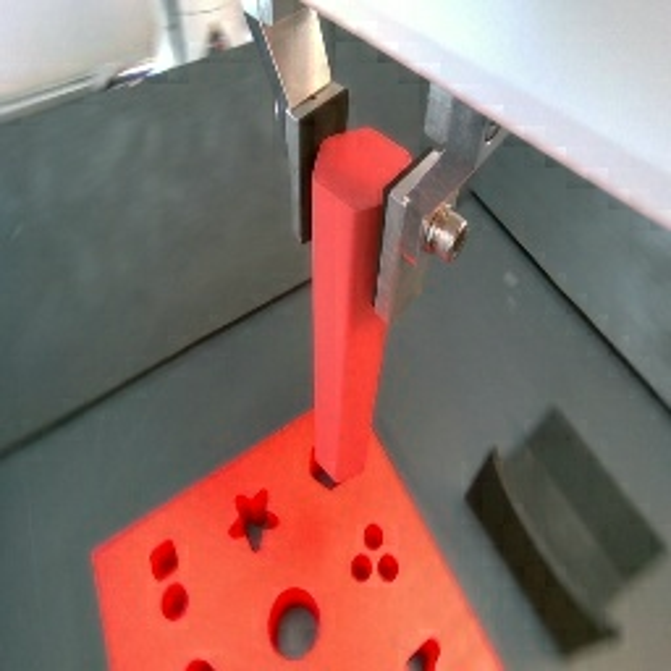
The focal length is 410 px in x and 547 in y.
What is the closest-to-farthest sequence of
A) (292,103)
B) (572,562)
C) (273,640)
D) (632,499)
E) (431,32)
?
(431,32) < (292,103) < (273,640) < (572,562) < (632,499)

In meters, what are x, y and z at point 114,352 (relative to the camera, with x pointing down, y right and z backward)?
(0.011, -0.219, -0.419)

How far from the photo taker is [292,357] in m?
0.452

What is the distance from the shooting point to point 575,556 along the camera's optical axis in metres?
0.351

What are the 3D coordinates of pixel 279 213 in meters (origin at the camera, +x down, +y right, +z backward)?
(-0.108, -0.056, -0.472)

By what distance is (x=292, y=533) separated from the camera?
0.317 metres

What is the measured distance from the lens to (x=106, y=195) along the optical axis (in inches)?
15.87

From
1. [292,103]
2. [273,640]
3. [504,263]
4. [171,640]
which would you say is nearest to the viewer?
[292,103]

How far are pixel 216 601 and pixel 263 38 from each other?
0.278 m

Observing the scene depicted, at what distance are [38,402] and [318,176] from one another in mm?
394

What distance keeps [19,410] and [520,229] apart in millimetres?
591

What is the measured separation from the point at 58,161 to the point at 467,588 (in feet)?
1.548

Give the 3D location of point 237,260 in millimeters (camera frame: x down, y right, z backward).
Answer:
(-65, -101, -459)

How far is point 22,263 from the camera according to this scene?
1.252 ft

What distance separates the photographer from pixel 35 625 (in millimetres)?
329

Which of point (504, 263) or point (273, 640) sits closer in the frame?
point (273, 640)

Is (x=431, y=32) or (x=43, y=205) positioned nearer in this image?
(x=431, y=32)

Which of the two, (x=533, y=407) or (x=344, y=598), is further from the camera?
(x=533, y=407)

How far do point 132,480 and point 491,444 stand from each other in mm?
349

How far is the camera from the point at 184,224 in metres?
0.433

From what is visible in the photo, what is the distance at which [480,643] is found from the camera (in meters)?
0.283

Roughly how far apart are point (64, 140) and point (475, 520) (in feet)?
1.536

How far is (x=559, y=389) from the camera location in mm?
438
